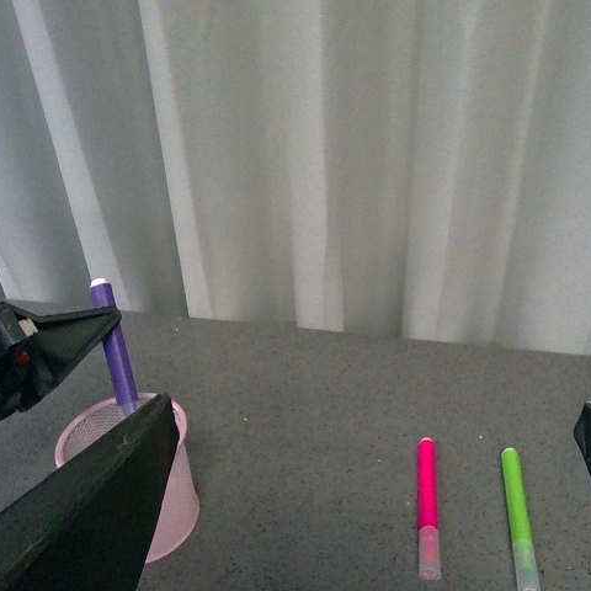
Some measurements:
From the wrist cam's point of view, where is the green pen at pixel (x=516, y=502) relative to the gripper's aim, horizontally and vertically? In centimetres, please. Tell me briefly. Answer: Correction is 14.6 cm right and 27.5 cm down.
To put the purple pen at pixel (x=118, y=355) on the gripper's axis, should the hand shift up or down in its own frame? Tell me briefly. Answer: Move the gripper down.
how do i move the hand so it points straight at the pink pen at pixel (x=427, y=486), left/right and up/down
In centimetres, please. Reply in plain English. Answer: 7.6 cm right and 27.7 cm down to line up with the pink pen at pixel (x=427, y=486).
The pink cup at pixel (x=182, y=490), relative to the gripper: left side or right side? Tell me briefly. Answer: Easy: left.
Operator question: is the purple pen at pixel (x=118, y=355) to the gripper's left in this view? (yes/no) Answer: Yes
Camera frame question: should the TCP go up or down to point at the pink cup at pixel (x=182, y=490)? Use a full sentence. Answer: Head down to aim at the pink cup at pixel (x=182, y=490).
